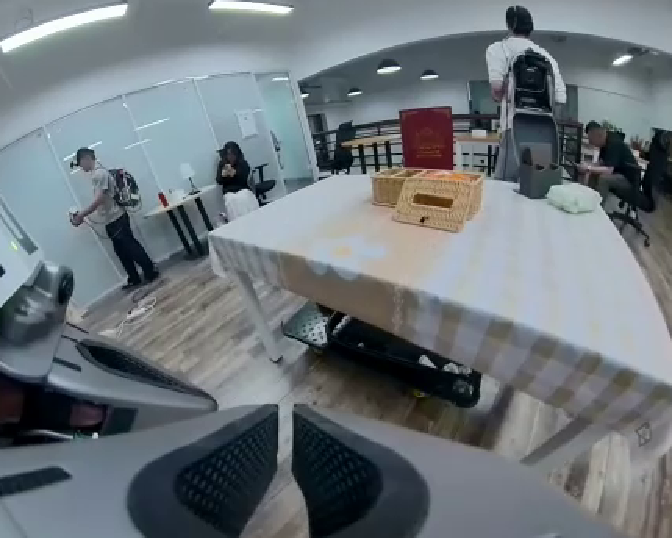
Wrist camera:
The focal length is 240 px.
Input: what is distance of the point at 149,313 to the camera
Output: ~1.61 metres
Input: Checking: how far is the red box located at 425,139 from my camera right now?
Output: ~0.74 metres
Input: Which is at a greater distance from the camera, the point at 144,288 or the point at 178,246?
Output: The point at 178,246
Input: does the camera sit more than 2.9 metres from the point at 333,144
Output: Yes
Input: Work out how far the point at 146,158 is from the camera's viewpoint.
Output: ~2.28 metres
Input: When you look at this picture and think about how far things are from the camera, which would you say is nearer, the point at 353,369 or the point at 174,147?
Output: The point at 353,369
